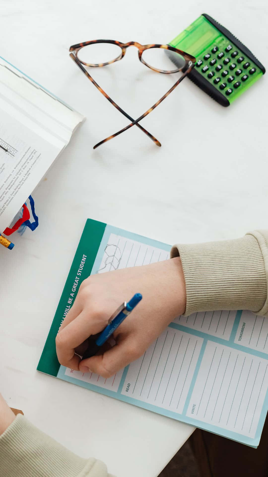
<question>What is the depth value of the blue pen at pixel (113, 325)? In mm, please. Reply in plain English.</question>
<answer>Roughly 511 millimeters.</answer>
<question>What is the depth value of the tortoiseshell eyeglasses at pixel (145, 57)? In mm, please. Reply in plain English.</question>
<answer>Roughly 619 millimeters.</answer>
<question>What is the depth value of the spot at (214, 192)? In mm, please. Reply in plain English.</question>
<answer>Roughly 616 millimeters.</answer>
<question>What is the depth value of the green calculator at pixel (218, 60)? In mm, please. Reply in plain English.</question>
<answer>Roughly 615 millimeters.</answer>
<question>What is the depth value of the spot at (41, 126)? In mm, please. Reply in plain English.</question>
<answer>Roughly 583 millimeters.</answer>
